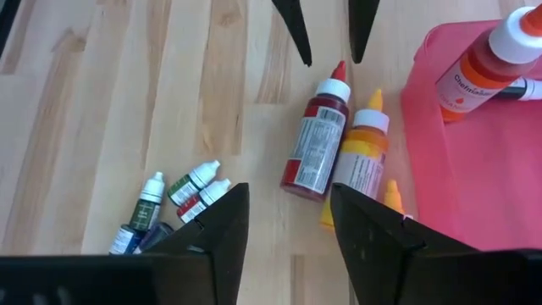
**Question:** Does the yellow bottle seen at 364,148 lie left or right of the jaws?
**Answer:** Right

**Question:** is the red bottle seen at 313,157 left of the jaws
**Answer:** Nope

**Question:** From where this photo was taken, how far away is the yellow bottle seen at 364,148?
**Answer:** 19.9 cm

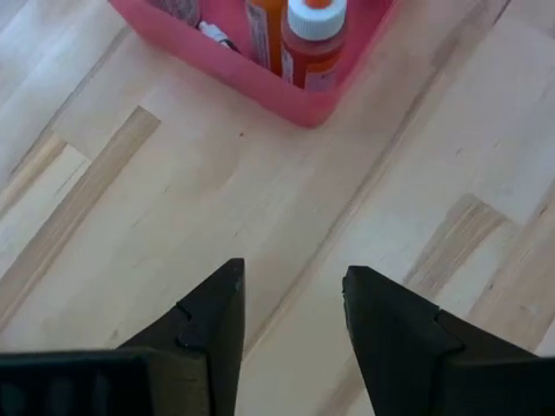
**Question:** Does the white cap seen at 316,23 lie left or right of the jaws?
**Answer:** Right

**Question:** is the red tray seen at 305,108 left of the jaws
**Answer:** Nope

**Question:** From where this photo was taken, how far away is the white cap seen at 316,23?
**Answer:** 16.8 cm

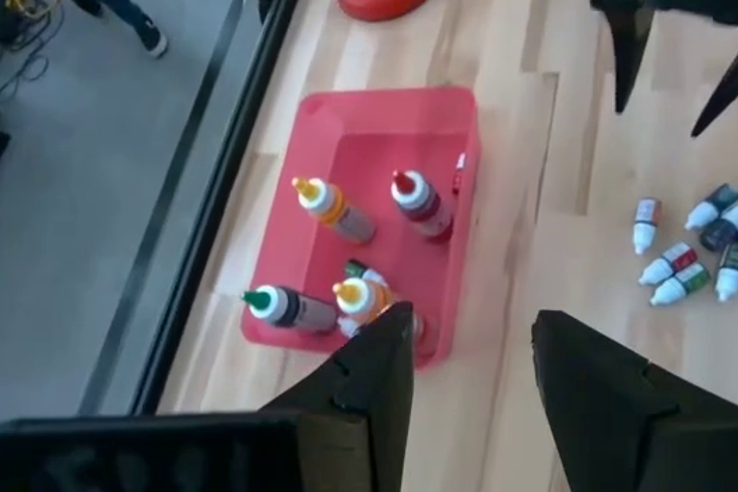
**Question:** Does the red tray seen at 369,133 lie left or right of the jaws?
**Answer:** Left

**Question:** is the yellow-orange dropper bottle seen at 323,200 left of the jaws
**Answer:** Yep

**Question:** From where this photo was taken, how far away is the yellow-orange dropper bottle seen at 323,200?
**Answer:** 38.1 cm

